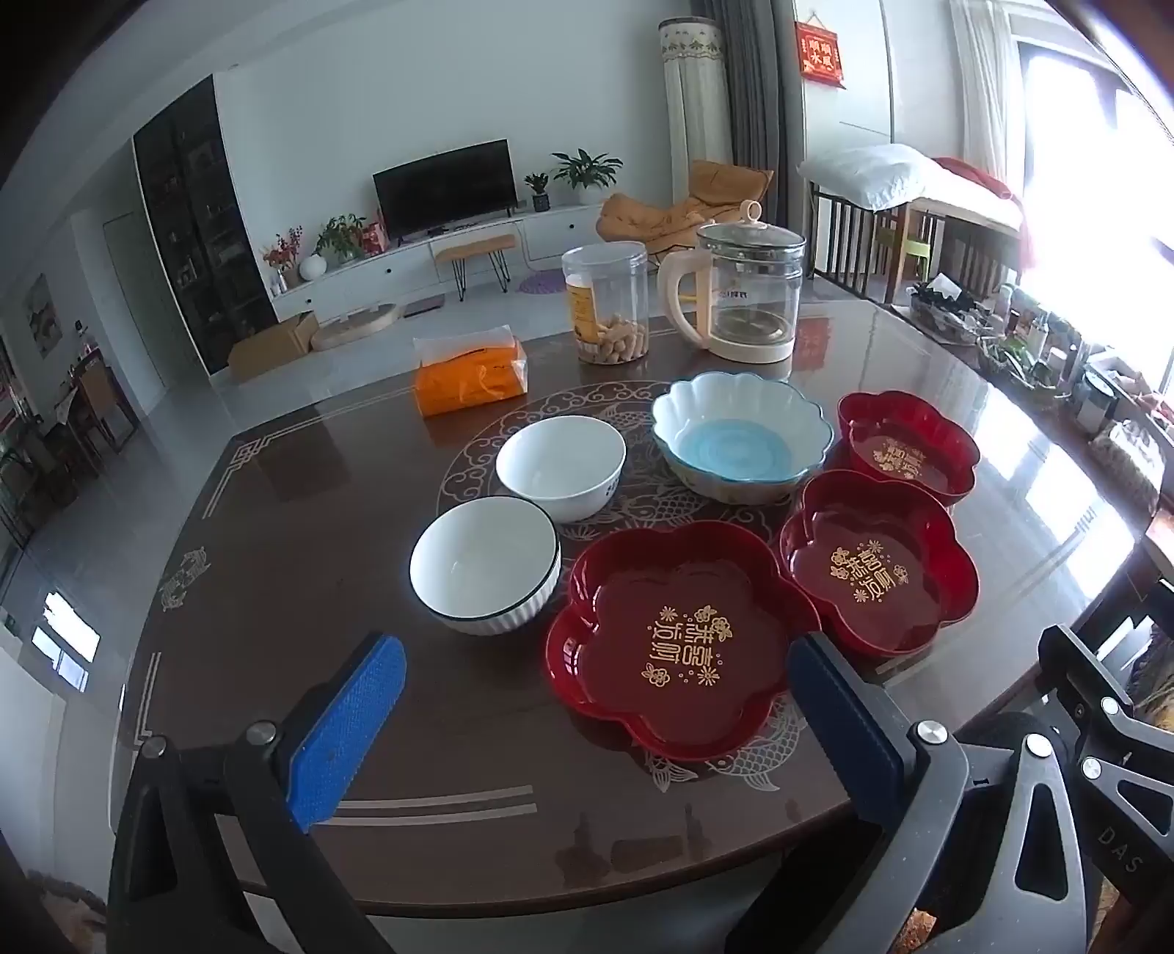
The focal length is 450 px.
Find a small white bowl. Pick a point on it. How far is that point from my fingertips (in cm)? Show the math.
Where the fingertips would meet: at (593, 622), depth ≈ 13.1 cm
Small white bowl: at (486, 564), depth ≈ 35.0 cm
Forward = object depth - fingertip depth = 35.0 - 13.1 = 21.9 cm
Right of the fingertips ≈ -8.5 cm
Down from the fingertips ≈ 1.3 cm
Distance = √(forward² + right² + down²) = √(21.9² + (-8.5)² + 1.3²) = 23.5 cm
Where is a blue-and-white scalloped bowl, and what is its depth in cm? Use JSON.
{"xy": [739, 439], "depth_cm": 45.4}
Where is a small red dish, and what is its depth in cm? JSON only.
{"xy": [874, 551], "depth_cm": 33.8}
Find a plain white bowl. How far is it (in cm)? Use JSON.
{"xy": [564, 461], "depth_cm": 43.0}
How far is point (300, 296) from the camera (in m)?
2.30
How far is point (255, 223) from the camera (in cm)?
191.9
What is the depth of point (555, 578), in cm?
30.9
